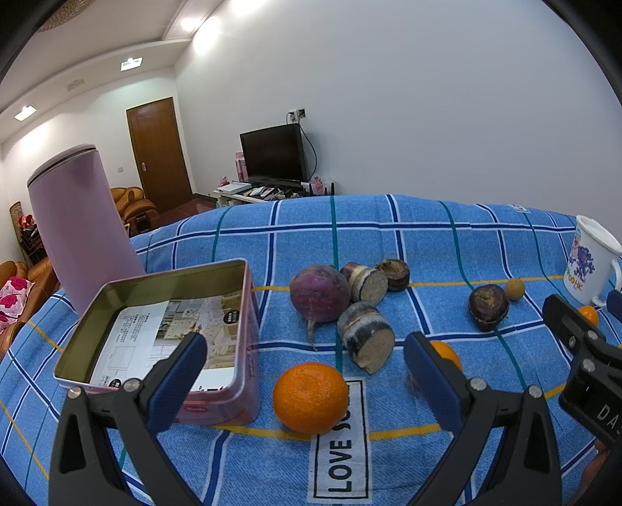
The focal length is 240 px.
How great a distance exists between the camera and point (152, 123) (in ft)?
9.721

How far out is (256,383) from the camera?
0.518ft

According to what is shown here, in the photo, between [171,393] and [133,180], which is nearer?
[171,393]

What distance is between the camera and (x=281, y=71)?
1.430 m

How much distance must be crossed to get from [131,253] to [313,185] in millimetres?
1435

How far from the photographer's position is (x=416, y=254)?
0.266m

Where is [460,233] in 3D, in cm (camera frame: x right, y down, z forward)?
(20.0, -4.3, 25.8)

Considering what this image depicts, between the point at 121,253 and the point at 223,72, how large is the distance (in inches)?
109.76

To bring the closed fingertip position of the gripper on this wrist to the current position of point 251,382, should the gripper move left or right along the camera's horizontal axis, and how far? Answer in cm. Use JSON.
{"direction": "left", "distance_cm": 3.6}

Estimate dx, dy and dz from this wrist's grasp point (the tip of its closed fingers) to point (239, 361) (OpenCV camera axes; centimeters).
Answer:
(-4.0, 2.4, 0.6)

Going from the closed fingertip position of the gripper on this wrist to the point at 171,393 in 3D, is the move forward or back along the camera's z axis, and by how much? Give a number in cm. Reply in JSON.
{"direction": "back", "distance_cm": 6.2}

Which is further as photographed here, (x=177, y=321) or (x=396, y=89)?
(x=396, y=89)

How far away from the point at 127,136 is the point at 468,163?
14.957 feet

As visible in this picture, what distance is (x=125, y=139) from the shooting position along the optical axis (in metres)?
2.729

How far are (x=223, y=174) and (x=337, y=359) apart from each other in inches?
124.46

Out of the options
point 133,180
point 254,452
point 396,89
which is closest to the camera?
point 254,452

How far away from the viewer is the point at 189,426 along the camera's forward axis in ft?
0.434

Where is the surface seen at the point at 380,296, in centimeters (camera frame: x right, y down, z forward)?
(7.5, 3.0, 22.7)

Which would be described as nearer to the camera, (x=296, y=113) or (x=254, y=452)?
(x=254, y=452)

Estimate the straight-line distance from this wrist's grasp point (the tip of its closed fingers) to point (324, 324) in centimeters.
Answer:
8.6

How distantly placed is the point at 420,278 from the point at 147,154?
4.501 m

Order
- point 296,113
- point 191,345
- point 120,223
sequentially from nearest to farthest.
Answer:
1. point 191,345
2. point 120,223
3. point 296,113

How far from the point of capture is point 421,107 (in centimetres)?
93.9

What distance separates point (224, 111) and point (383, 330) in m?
2.948

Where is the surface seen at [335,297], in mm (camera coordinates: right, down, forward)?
(25, 25, 193)

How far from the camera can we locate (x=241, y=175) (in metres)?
2.304

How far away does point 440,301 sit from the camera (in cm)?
21.5
